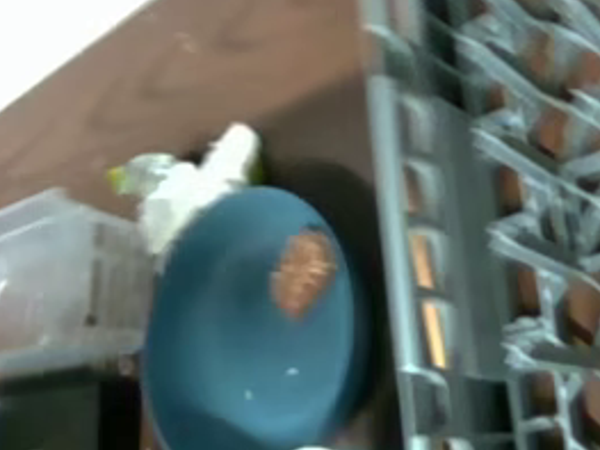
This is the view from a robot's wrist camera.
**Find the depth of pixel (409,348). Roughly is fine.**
around 14 in

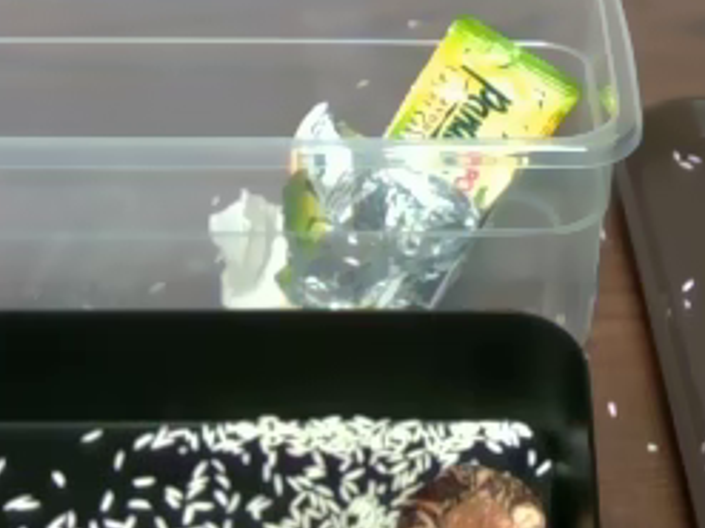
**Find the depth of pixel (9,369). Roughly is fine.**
around 12 in

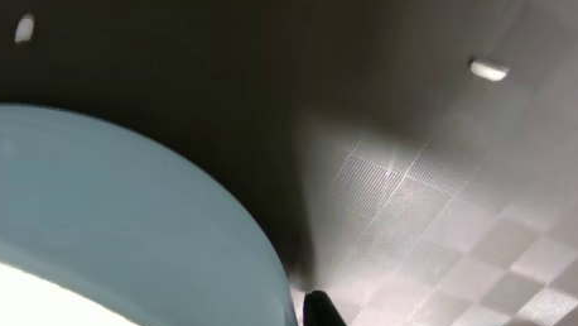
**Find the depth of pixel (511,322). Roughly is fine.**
around 4 in

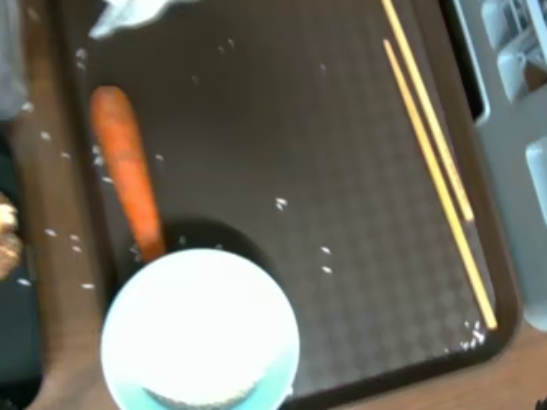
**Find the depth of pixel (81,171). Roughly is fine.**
around 15 in

